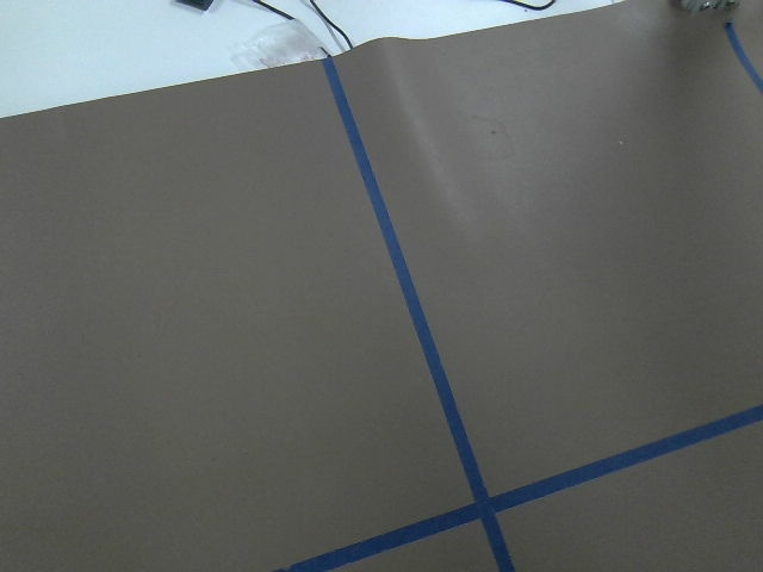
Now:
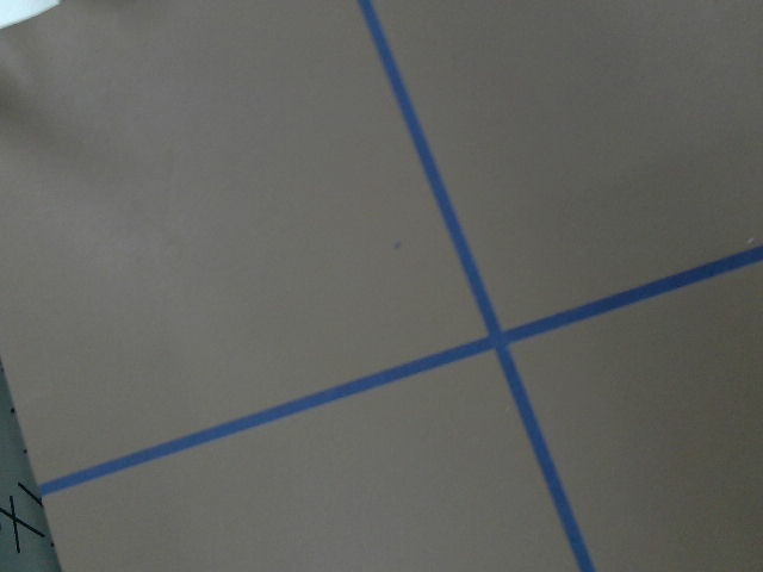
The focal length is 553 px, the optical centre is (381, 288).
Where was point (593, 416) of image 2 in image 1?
out of view
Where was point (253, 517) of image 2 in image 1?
out of view
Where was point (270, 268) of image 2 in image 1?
out of view
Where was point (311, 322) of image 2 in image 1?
out of view
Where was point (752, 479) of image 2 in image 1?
out of view
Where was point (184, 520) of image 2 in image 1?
out of view
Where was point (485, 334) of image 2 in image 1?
out of view
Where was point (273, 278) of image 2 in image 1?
out of view
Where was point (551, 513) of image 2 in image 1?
out of view
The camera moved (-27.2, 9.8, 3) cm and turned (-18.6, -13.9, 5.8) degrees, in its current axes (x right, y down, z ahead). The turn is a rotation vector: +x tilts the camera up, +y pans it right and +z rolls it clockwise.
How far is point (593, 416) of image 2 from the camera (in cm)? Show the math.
Match in image 1: out of view, so can't triangulate
Estimated depth ~ 38.8 cm
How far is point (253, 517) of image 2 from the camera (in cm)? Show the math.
Match in image 1: out of view, so can't triangulate
Estimated depth ~ 43.0 cm
